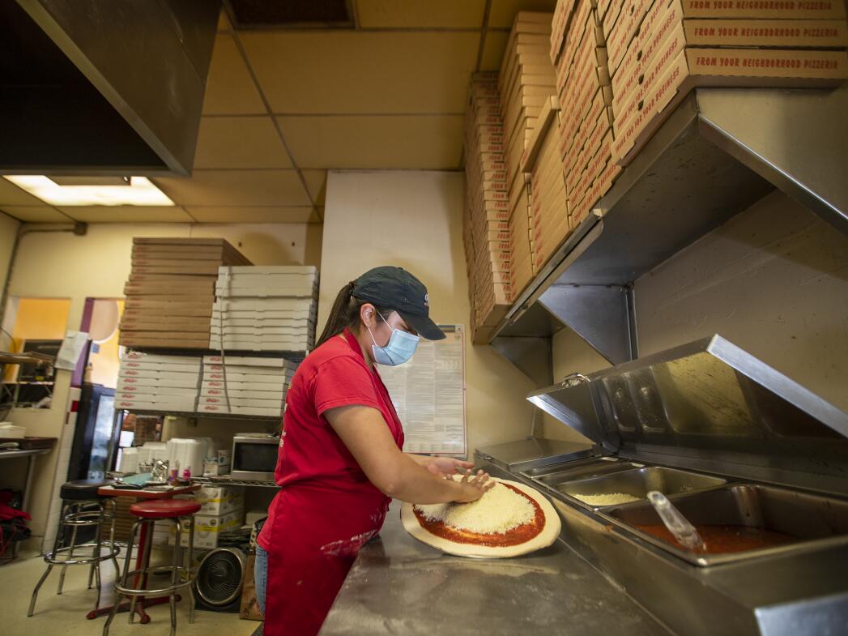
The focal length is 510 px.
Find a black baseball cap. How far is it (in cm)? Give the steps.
Location: (398, 297)
Endpoints: (365, 272), (444, 333)
Span in the image = √((444 - 365)² + (333 - 272)²) = 100 px
True span ≈ 24.3 cm
Distance from the camera = focal length · true span / span in the image = 510 · 24.3 / 100 = 123.9 cm
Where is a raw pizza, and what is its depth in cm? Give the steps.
Location: (487, 522)
Endpoints: (403, 526), (559, 520)
Span in the image = √((559 - 403)² + (526 - 520)²) = 156 px
True span ≈ 33.4 cm
Distance from the camera = focal length · true span / span in the image = 510 · 33.4 / 156 = 109.2 cm
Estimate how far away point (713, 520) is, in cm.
98.4
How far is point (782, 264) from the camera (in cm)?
101.9
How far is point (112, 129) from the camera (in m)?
1.306
